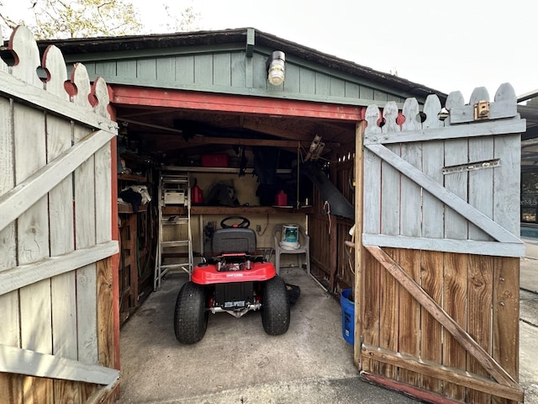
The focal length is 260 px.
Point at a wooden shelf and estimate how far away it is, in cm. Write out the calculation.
Pixel: (234, 209)
Endpoints: (162, 211), (312, 209)
Size in the image = √((312 − 162)² + (211 − 209)²) = 150 px
Actual size ≈ 189.1 cm
Depth = focal length × actual size ÷ size in the image = 260 × 189.1 ÷ 150 = 327.8 cm
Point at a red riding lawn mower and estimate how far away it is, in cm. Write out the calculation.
Pixel: (231, 285)
Endpoints: (176, 334), (263, 258)
Size in the image = √((263 − 176)² + (334 − 258)²) = 116 px
Actual size ≈ 93.2 cm
Depth = focal length × actual size ÷ size in the image = 260 × 93.2 ÷ 116 = 208.9 cm
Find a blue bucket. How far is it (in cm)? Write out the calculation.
Pixel: (347, 316)
Endpoints: (345, 289), (351, 344)
Size in the image = √((351 − 345)² + (344 − 289)²) = 55 px
Actual size ≈ 41.5 cm
Depth = focal length × actual size ÷ size in the image = 260 × 41.5 ÷ 55 = 196.2 cm
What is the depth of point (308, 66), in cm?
170.2
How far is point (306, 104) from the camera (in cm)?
170.4
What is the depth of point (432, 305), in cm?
154.1
